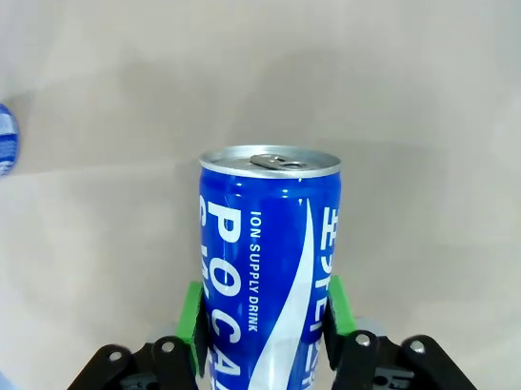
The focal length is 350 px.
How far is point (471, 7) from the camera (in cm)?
15.0
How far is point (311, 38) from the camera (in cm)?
16.2
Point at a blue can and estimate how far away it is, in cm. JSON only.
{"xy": [268, 196], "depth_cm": 10.3}
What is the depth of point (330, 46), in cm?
16.2
